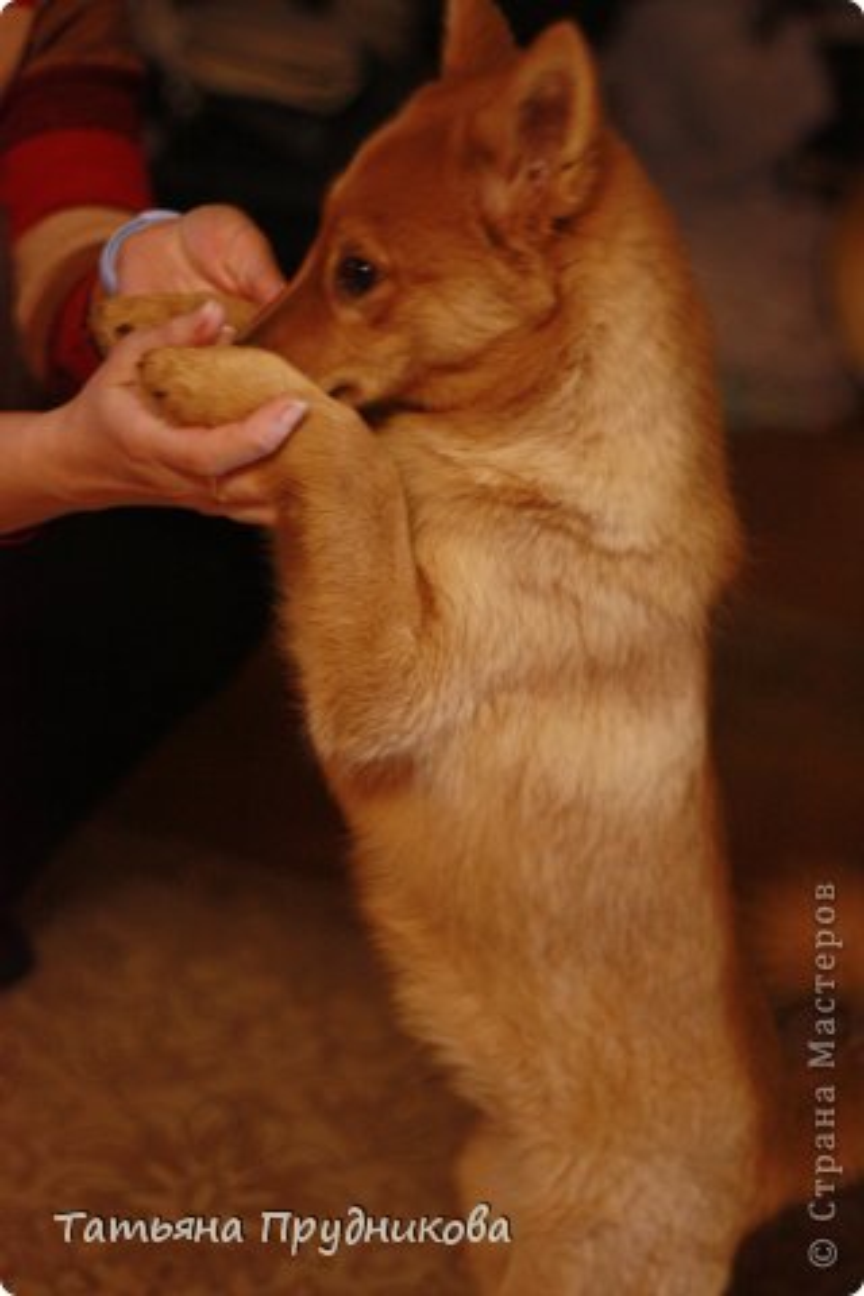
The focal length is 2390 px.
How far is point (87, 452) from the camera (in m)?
1.060
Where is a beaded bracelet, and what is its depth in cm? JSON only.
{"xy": [122, 238], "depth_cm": 108.3}
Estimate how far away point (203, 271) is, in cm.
107.0
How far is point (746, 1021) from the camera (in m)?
1.068
